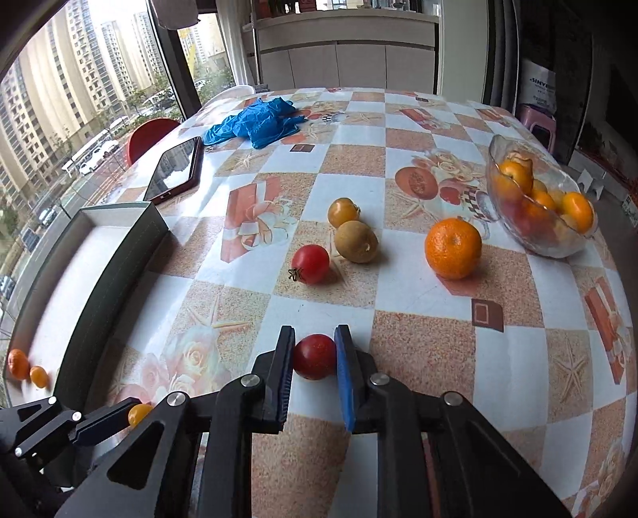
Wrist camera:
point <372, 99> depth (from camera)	0.358 m
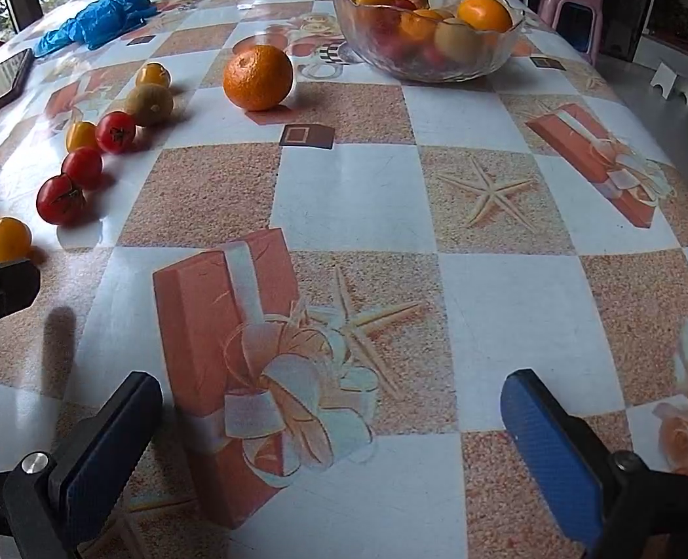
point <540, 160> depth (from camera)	0.182 m
